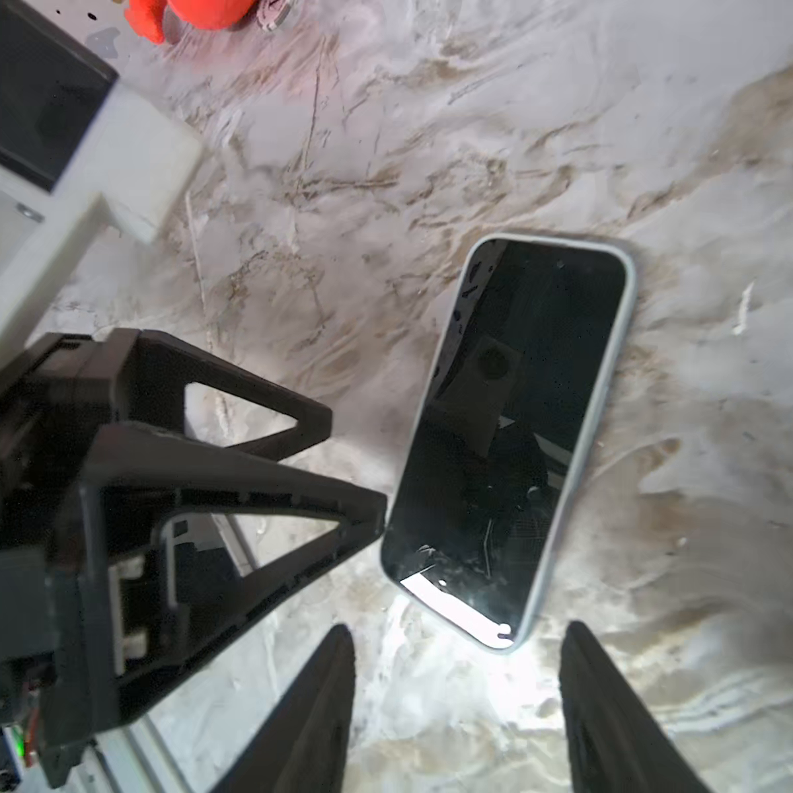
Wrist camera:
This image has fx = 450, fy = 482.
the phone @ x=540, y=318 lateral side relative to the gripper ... Right.
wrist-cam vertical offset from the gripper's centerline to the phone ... Up 3 centimeters.
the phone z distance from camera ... 18 centimeters.
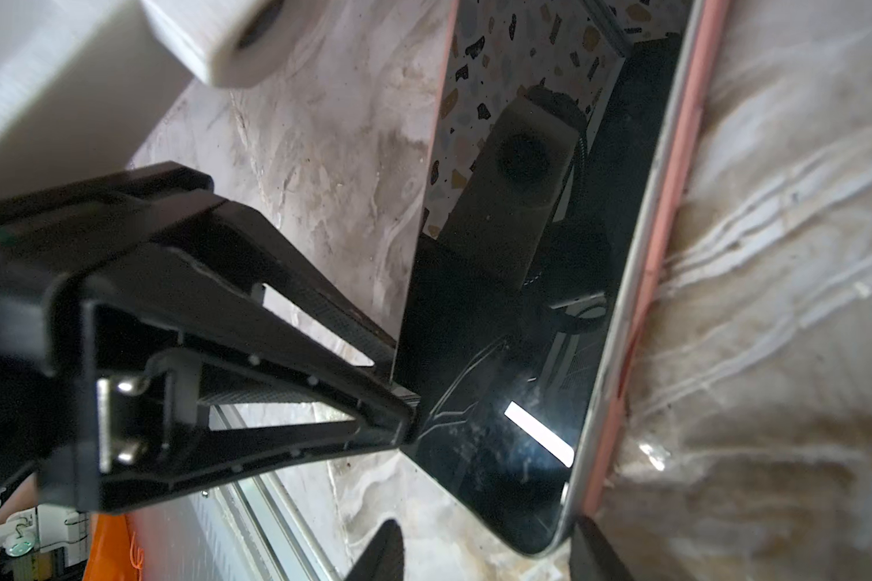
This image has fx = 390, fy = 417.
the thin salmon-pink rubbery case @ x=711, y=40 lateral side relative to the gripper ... Right.
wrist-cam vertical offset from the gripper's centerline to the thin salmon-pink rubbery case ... Up 10 centimeters.
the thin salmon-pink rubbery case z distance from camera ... 8 centimeters.
